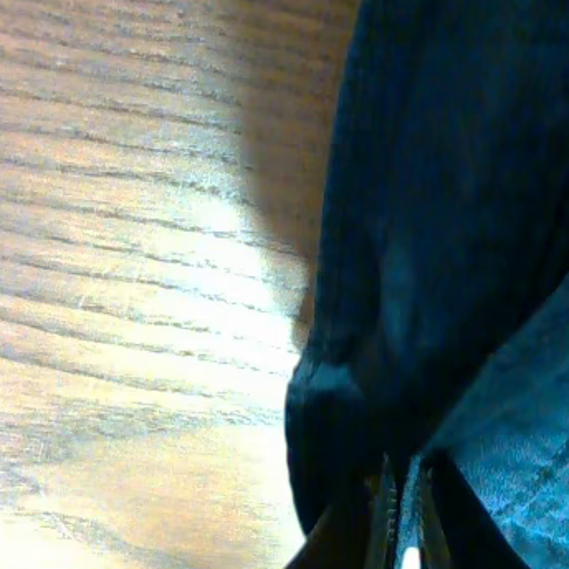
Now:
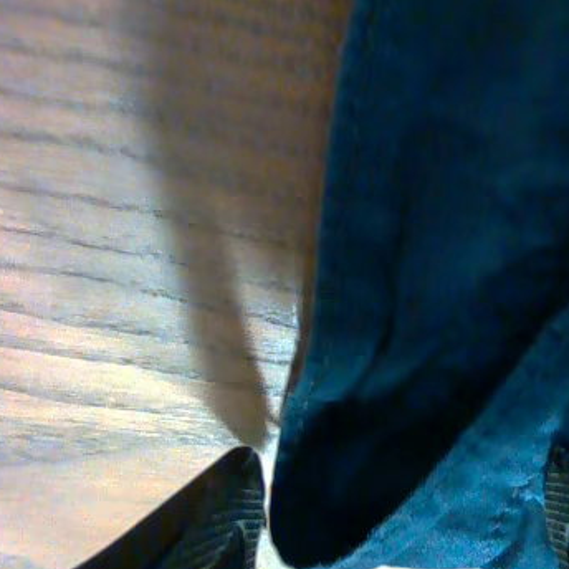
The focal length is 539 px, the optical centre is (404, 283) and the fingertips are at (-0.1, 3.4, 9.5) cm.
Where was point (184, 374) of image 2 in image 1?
[234, 364]
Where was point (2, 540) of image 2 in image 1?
[76, 505]
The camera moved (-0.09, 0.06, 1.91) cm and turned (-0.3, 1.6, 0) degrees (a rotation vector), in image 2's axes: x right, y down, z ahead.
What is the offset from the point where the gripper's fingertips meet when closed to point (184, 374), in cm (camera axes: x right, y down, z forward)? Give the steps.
Same point in image 1: (234, 364)
Lens distortion: small
Without the rotation = (234, 364) rotated by (0.3, -1.6, 0) degrees = (217, 362)
Shift in x = 217 - 184 = 33 px
Pixels from centre = 217 - 404 = -187 px
Depth = (focal length * move right - pixels from centre * move ahead) / shift = (539 * (-0.09) - (-187) * 1.91) / 33 = (-48.51 - (-357.17)) / 33 = 308.66 / 33 = 9.4 cm
Right of the camera = (x - centre x) * depth / focal length = (184 - 404) * 9.4 / 539 = -3.8 cm
Down from the camera = (y - centre y) * depth / focal length = (374 - 283) * 9.4 / 539 = 1.6 cm
Offset = (right, down, depth) - fingertips = (-3.8, 1.6, 9.4) - (-0.1, 3.4, 9.5) = (-3.7, -1.8, -0.1) cm
Would the fingertips close on that exact spot? maybe
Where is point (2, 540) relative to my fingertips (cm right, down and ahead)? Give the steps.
Same point in image 1: (76, 505)
Lens distortion: small
Without the rotation = (76, 505) rotated by (0.3, -1.6, 0) degrees = (56, 506)
Shift in x = 56 - 2 = 54 px
Pixels from centre = 56 - 404 = -348 px
Depth = (focal length * move right - pixels from centre * move ahead) / shift = (539 * (-0.09) - (-348) * 1.91) / 54 = (-48.51 - (-664.68)) / 54 = 616.17 / 54 = 11.4 cm
Right of the camera = (x - centre x) * depth / focal length = (2 - 404) * 11.4 / 539 = -8.5 cm
Down from the camera = (y - centre y) * depth / focal length = (540 - 283) * 11.4 / 539 = 5.4 cm
Offset = (right, down, depth) - fingertips = (-8.5, 5.4, 11.4) - (-0.1, 3.4, 9.5) = (-8.4, 2.0, 1.9) cm
Would the fingertips close on that exact spot? no
